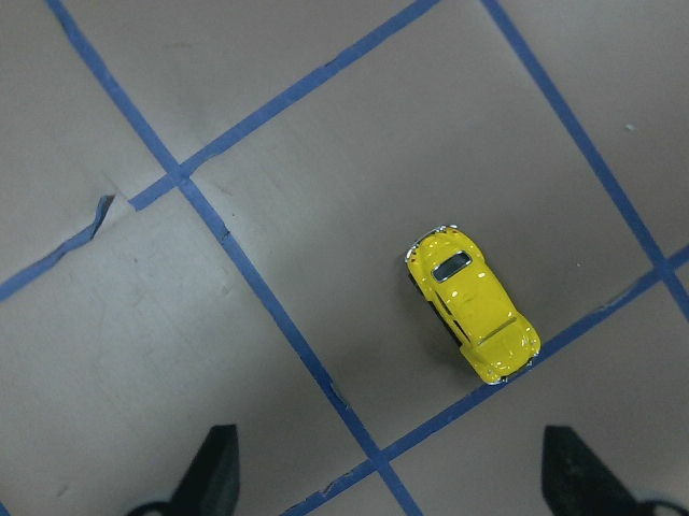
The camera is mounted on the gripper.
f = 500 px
In the real scene, point (230, 151) and point (84, 53) are separated by 10.8 cm, point to point.
Point (495, 47) and point (519, 62) sit about 1.8 cm from each other.
Measured in 3D, the distance from point (570, 59) to point (497, 231) is 11.6 cm.
Looking through the camera, point (363, 483) is about 33.8 cm away.
